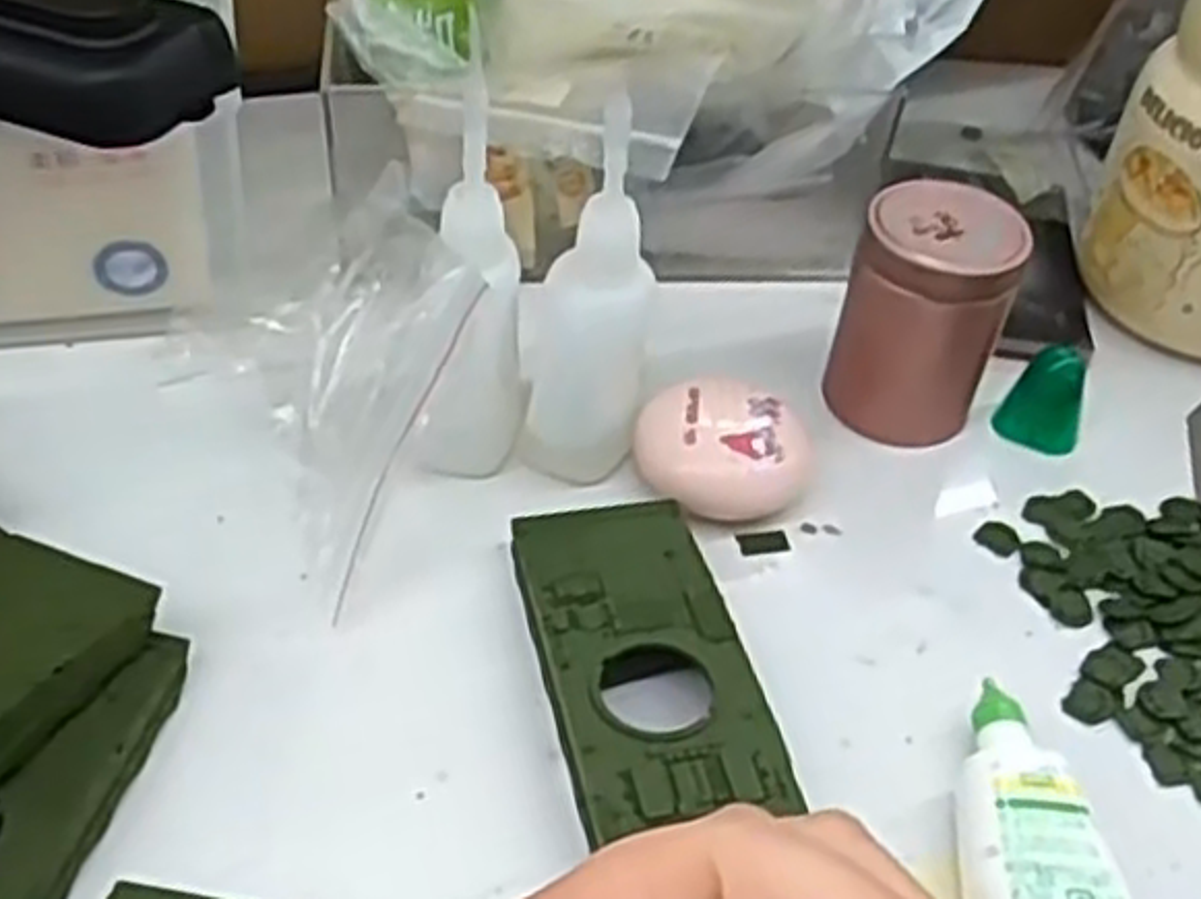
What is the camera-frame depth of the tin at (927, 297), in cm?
39.0
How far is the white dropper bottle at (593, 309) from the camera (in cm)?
35.5
